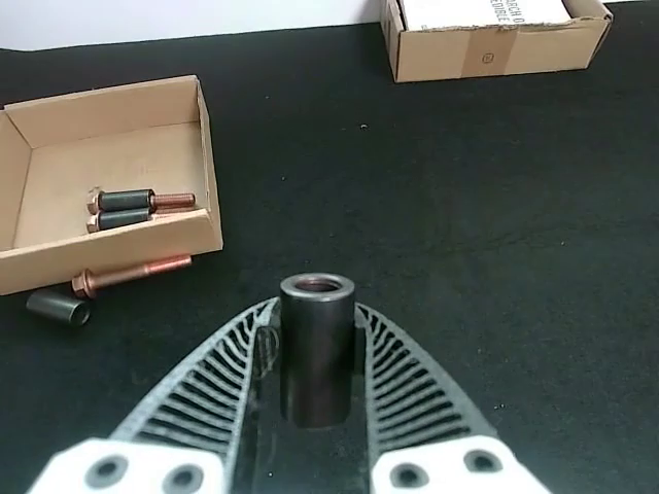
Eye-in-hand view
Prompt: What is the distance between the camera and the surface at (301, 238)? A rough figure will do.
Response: 34 cm

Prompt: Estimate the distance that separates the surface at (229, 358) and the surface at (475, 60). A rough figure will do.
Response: 40 cm

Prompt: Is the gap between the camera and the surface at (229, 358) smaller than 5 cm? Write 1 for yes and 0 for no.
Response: 0

